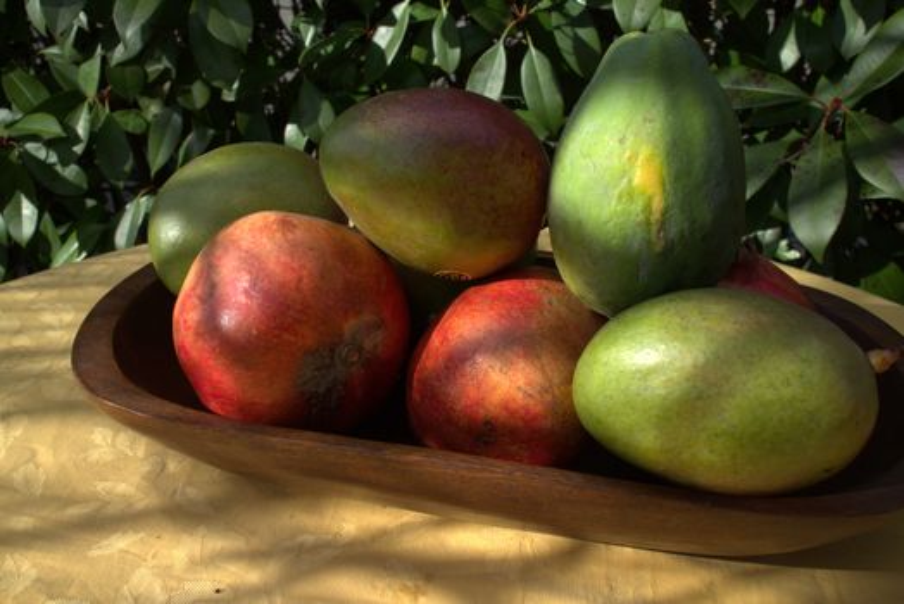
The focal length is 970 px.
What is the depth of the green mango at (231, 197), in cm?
68.5
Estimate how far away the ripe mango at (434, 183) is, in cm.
58.9
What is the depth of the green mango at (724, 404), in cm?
47.1
